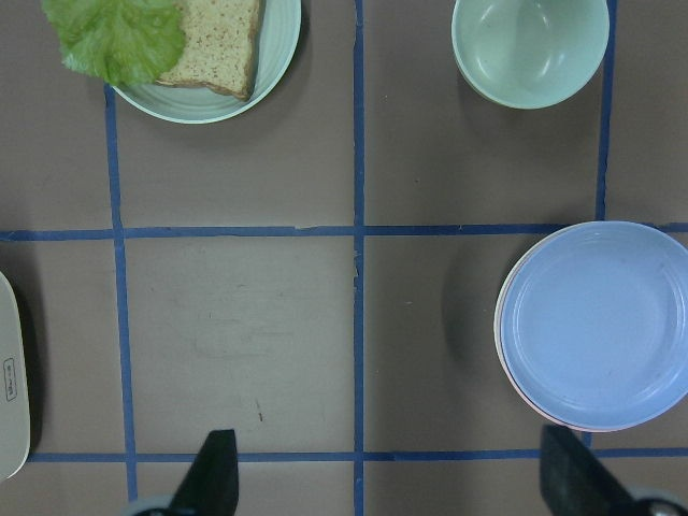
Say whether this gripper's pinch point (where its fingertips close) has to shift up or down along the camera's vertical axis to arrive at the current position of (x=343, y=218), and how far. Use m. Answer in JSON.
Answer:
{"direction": "up", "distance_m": 0.099}

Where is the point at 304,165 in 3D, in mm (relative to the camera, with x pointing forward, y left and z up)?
(493, 42, 94)

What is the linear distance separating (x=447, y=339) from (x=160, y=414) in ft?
1.015

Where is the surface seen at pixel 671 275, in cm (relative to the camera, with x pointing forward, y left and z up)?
(48.4, -31.6, -1.5)

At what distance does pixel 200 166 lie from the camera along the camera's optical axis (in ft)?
1.615

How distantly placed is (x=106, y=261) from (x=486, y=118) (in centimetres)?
40.4

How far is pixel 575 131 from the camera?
491 mm

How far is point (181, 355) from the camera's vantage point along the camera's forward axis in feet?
1.685

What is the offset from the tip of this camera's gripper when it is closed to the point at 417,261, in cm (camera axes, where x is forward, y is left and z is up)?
(34.5, -5.9, 5.6)

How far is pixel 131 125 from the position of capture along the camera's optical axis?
48.8 cm

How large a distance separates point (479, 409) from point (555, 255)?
0.582 feet

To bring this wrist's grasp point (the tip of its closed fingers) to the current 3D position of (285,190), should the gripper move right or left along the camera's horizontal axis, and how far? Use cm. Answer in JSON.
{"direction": "left", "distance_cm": 7.4}

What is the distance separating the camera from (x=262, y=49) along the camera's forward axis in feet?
1.554

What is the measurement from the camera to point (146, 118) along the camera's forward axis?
0.487 meters

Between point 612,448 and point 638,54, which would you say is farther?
point 612,448

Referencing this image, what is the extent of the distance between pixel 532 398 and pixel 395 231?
0.700ft

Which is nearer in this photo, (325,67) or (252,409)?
(325,67)

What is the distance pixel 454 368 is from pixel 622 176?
0.840ft

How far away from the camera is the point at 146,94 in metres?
0.471

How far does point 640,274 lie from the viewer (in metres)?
0.493

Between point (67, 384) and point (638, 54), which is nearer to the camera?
point (638, 54)

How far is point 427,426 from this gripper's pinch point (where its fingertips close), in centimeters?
39.1

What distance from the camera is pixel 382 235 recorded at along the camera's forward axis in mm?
502

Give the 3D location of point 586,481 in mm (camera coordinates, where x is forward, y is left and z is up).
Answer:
(117, -56, -52)

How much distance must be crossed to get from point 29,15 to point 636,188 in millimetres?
617
